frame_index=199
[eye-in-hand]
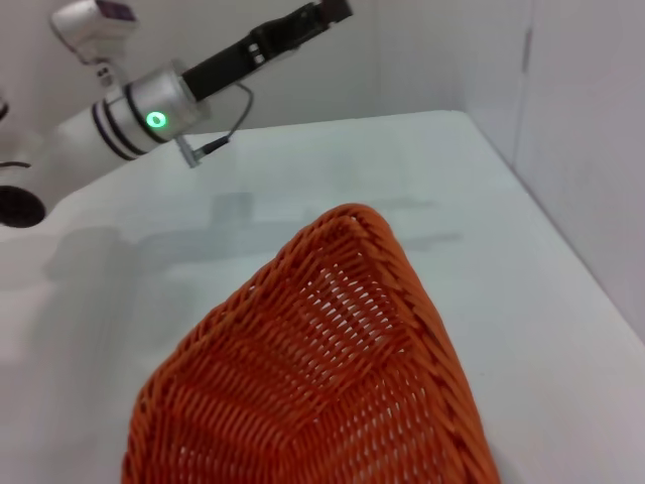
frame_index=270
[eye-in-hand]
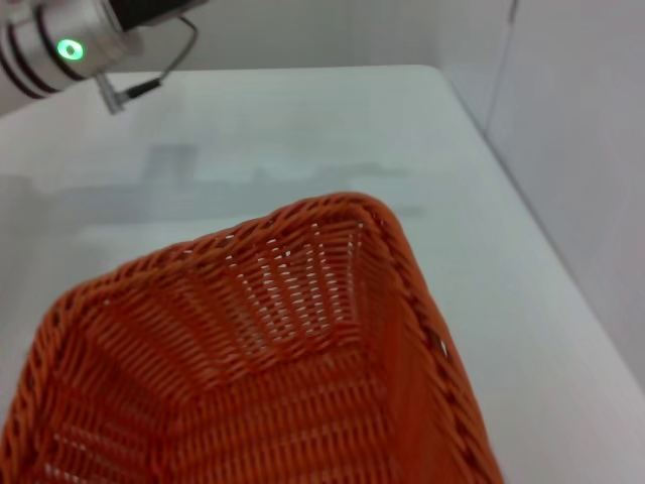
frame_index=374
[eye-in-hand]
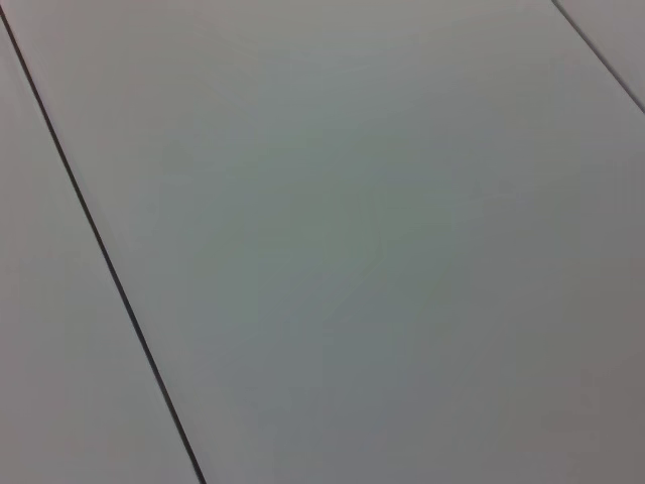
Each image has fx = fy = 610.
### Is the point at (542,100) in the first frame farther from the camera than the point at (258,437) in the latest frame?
yes

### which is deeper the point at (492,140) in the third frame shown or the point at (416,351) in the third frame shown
point at (492,140) in the third frame shown

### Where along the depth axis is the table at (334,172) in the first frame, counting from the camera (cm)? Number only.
76.9

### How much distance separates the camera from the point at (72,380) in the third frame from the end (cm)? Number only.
52.2

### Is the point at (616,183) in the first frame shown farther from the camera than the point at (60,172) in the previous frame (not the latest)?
no

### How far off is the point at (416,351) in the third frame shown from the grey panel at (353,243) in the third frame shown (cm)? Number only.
7.9

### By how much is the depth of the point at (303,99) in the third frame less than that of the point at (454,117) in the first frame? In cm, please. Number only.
43.8

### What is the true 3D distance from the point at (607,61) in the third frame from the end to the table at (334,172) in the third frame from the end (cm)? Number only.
35.3

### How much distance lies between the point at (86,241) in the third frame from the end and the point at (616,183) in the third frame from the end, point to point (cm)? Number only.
54.1

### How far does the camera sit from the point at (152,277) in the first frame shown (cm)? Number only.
62.6

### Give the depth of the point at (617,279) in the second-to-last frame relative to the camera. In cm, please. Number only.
44.0

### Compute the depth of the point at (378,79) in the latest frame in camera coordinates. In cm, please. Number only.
44.4

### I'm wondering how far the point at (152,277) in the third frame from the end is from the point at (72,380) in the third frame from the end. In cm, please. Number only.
13.7

